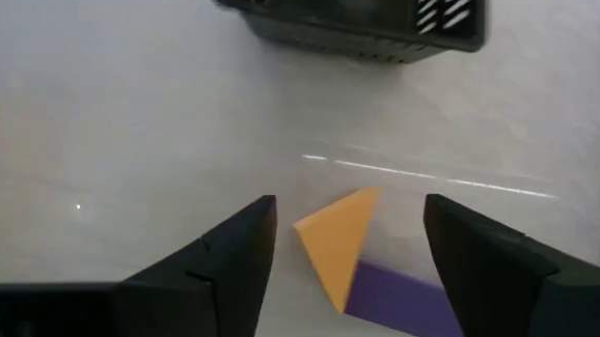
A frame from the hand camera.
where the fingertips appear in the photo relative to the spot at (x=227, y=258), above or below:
above
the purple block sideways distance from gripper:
right by 1 inch
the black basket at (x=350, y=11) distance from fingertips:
5 inches
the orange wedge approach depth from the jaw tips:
1 inch
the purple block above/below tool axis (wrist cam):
down by 3 inches
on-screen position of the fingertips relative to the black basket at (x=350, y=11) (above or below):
below
